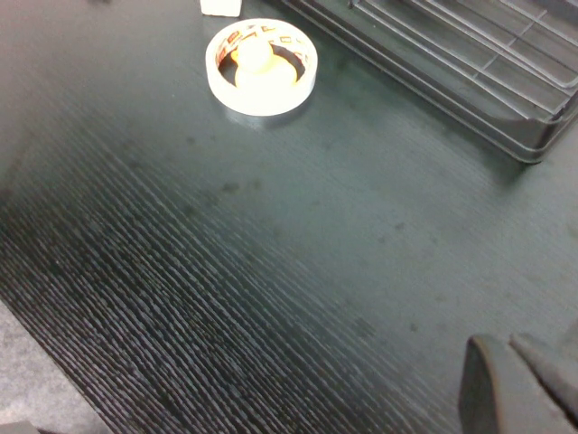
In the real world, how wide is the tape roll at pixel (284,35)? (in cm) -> 8.9 centimeters wide.
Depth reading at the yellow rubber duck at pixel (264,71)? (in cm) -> Somewhere near 44.0 centimeters.
